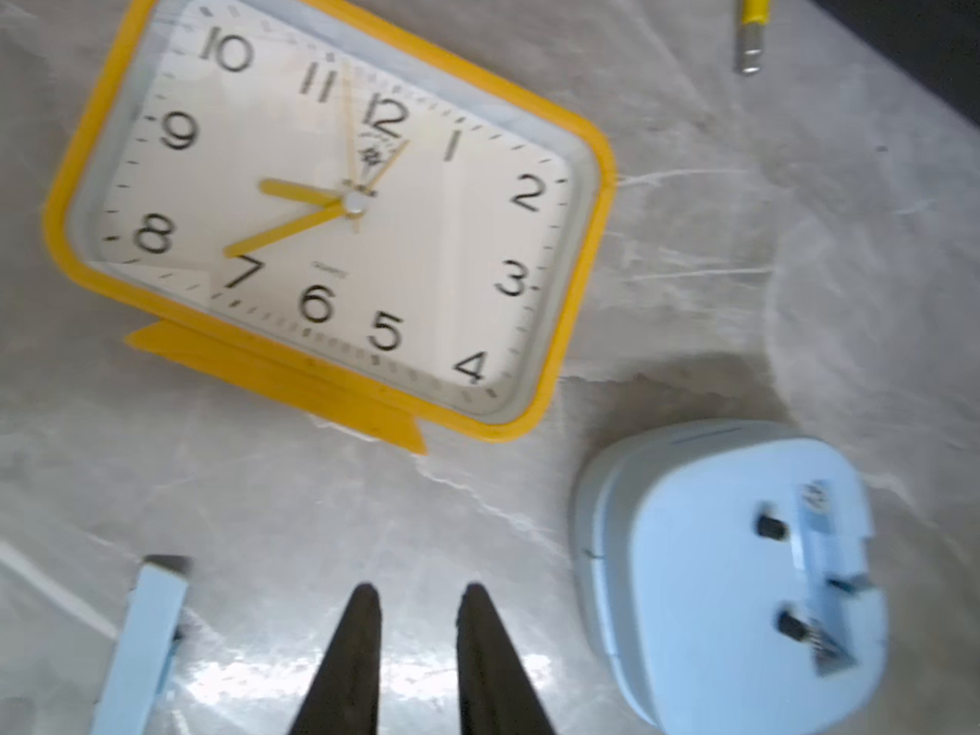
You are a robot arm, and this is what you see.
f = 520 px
hand lined up w/ the alarm @ (728, 587) to within 0.05 m?
no

How much left-right adjustment before the fingers are lined up with the yellow clock @ (328, 188)? Roughly is fine.
left 0.03 m

Compute the x-y correction (tool frame, no approach) needed to point the gripper at the loose blue slot cover @ (138, 660). Roughly is fine.
left 0.09 m, down 0.08 m

how far is the yellow clock @ (328, 188) off the gripper line vertically in the hand cam
Roughly is fine.
up 0.05 m

If I'm looking through this camera, how far away is the loose blue slot cover @ (138, 660)? Roughly is fine.
0.17 m

Would the alarm @ (728, 587) remain out ahead of the end effector after it moves 0.08 m forward?
no

